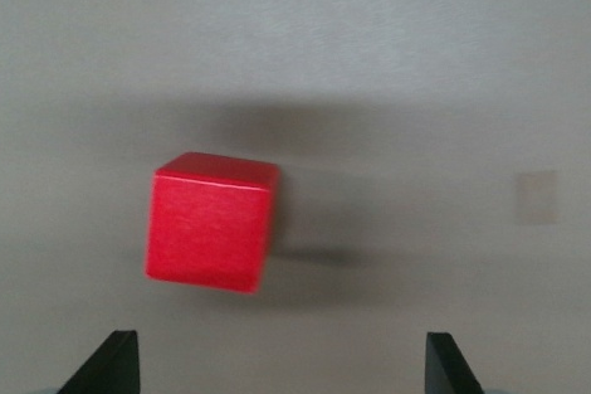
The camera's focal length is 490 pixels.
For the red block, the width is 0.050 metres.
